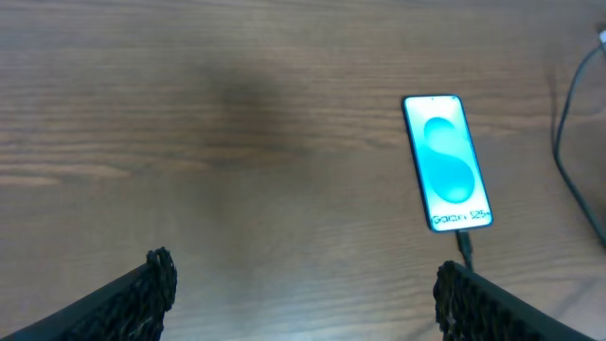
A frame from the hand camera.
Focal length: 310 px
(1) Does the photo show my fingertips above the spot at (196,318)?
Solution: Yes.
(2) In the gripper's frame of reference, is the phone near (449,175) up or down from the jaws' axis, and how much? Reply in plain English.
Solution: In the gripper's frame, the vertical correction needed to align with the phone near (449,175) is 8.2 centimeters down.
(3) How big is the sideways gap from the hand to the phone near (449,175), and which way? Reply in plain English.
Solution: The left-right offset of the phone near (449,175) with respect to the end effector is 16.0 centimeters to the right.
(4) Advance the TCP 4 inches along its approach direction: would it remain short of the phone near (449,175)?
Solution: Yes.
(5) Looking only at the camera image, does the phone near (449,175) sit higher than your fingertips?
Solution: Yes.
